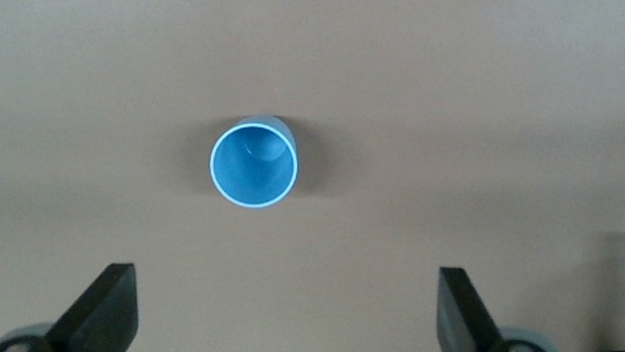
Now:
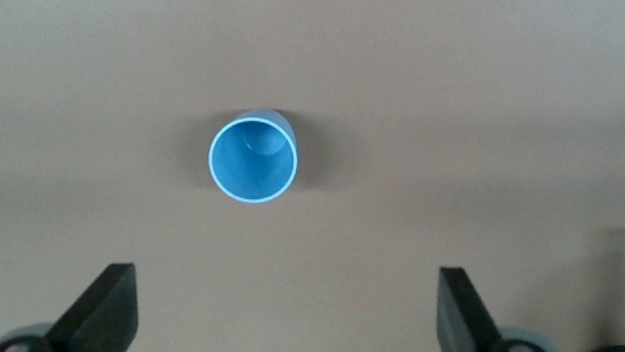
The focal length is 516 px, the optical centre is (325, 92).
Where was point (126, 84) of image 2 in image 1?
[128, 90]
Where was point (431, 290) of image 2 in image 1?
[431, 291]
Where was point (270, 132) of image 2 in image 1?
[270, 137]
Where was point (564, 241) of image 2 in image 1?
[562, 246]
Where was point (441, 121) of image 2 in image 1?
[439, 127]
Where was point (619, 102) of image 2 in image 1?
[614, 109]
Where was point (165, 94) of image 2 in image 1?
[166, 101]
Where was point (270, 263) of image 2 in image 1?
[270, 269]
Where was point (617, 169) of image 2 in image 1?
[614, 175]
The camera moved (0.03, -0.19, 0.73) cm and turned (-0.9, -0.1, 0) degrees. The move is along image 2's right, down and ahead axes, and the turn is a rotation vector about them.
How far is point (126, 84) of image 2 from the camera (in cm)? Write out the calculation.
Same point in image 1: (128, 90)
Lens distortion: small
Corrected for the turn = (128, 90) rotated by (0.9, 0.1, 0) degrees = (129, 82)
Disparity in x = 129 − 126 = 3 px, too small to triangulate
Depth ≈ 54.8 cm
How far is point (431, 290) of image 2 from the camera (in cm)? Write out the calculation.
Same point in image 1: (431, 291)
Lens distortion: small
Corrected for the turn = (431, 291) rotated by (0.9, 0.1, 0) degrees = (431, 282)
Disparity in y = 282 − 290 = -8 px, too small to triangulate
Depth ≈ 58.9 cm
